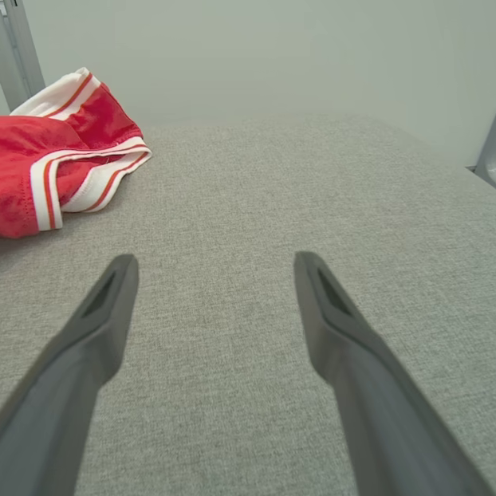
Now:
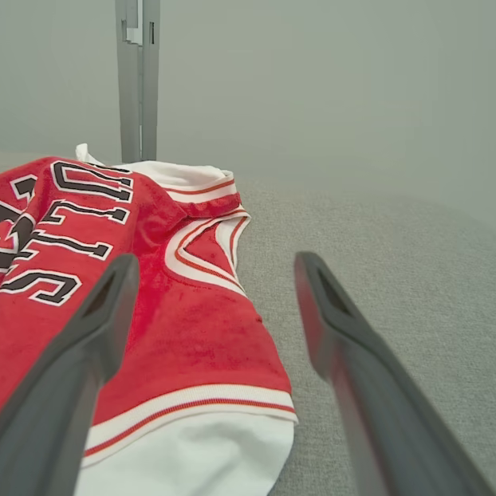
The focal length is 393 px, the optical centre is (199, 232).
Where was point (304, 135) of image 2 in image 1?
[204, 73]
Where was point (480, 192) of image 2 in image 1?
[389, 95]
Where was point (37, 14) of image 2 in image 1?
out of view
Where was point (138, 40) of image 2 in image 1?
[0, 6]
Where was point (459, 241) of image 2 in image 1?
[359, 142]
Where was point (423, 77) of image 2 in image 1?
out of view
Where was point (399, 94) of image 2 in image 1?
[289, 10]
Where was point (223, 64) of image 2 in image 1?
[99, 13]
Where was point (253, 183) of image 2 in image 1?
[146, 131]
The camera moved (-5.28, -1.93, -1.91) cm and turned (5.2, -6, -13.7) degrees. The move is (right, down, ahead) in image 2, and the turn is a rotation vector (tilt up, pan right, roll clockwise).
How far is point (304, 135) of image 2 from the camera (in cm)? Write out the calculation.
Same point in image 1: (204, 73)
Lens distortion: small
Without the rotation = (204, 73) rotated by (-5.2, 6, 13.7) degrees = (277, 122)
Disparity in x = 277 - 304 = -27 px
Pixels from centre = 277 - 199 = 78 px
Depth = (focal length * move right - pixels from centre * move ahead) / disparity = (393 * (-5.28) - 78 * (-1.91)) / (-27) = (-2075.04 - (-148.98)) / (-27) = -1926.06 / (-27) = 71.3 cm
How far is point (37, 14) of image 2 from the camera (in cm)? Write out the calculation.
Same point in image 1: out of view, so can't triangulate
Depth by eye ~ 63.3 cm
